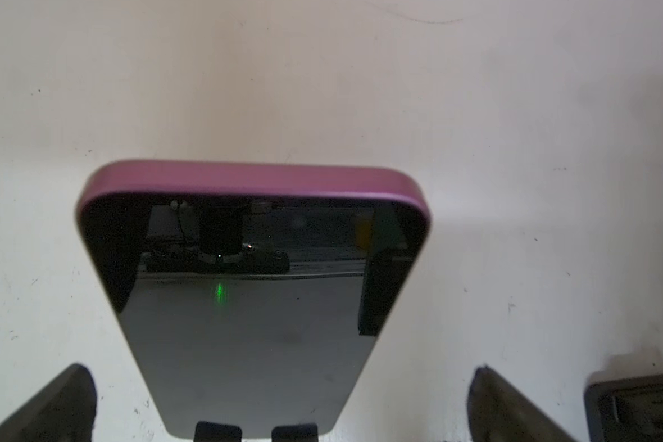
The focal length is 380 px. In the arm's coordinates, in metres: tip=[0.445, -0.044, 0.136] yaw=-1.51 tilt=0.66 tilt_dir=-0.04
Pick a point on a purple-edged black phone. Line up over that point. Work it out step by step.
Purple-edged black phone: pixel (251, 336)
Where the gripper would land: (273, 367)
Gap right in the picture ≈ -0.007 m
Gap up in the picture ≈ 0.010 m
Picture right, in the arm's axes = (cos(yaw), sin(yaw)) = (cos(-1.51), sin(-1.51)) = (0.061, -0.998)
Picture up, in the arm's axes = (-sin(yaw), cos(yaw)) = (0.998, 0.061)
Move = gap right * picture right + gap up * picture up = -0.007 * (0.061, -0.998) + 0.010 * (0.998, 0.061) = (0.010, 0.008) m
Goal = tip + move = (0.445, -0.044) + (0.010, 0.008) = (0.455, -0.036) m
Distance to move = sqrt(0.010^2 + 0.008^2) = 0.013 m
Lined up before moving (within 0.02 m)? 0.013 < 0.02, so yes
